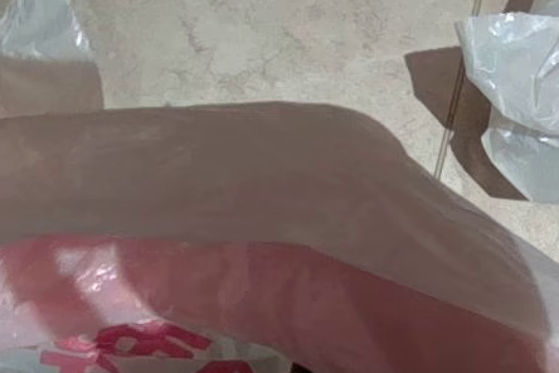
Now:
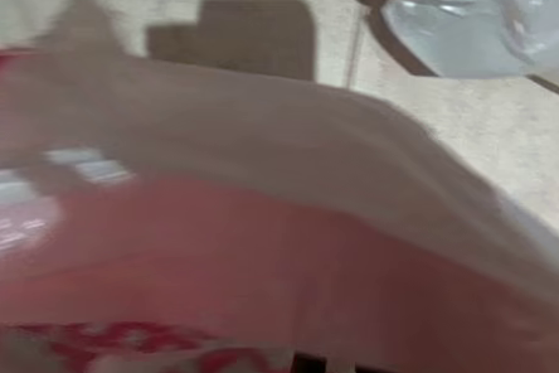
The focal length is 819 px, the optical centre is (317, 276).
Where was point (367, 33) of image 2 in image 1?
[450, 155]
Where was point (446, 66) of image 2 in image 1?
[536, 192]
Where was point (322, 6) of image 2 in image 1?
[411, 129]
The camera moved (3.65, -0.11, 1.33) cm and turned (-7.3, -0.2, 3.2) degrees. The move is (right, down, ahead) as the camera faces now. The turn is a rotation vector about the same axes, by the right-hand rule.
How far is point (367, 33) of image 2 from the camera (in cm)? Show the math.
In image 1: (450, 155)
Lens distortion: small
Without the rotation = (450, 155) rotated by (7.3, 0.2, -3.2) degrees = (447, 38)
Parallax in x = 447 - 367 = 80 px
Pixels from centre = 447 - 317 = 130 px
Depth = (focal length · move right - pixels from centre · move ahead) / parallax = (819 · 3.65 - 130 · 1.33) / 80 = (2989.35 - 172.9) / 80 = 2816.45 / 80 = 35.2 cm
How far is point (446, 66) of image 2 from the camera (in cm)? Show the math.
In image 1: (536, 192)
Lens distortion: small
Without the rotation = (536, 192) rotated by (7.3, 0.2, -3.2) degrees = (536, 72)
Parallax in x = 536 - 446 = 90 px
Pixels from centre = 536 - 317 = 219 px
Depth = (focal length · move right - pixels from centre · move ahead) / parallax = (819 · 3.65 - 219 · 1.33) / 90 = (2989.35 - 291.27) / 90 = 2698.08 / 90 = 30.0 cm
